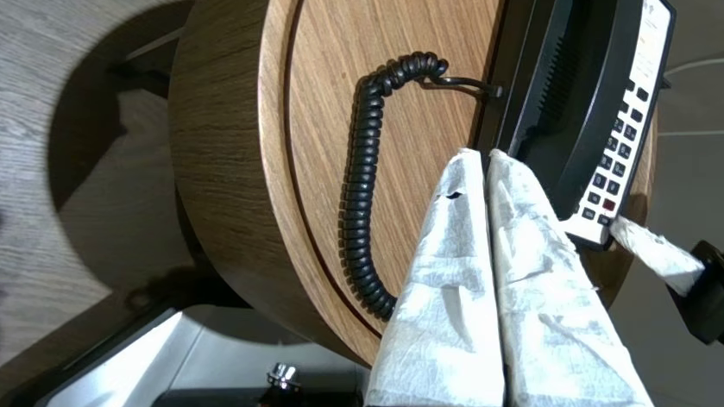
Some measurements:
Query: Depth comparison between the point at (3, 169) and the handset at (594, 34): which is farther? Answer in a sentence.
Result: That would be the point at (3, 169).
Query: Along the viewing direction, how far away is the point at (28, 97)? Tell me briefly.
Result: About 83.1 cm from the camera.
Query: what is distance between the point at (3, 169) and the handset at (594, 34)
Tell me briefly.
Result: Close to 79.9 cm.
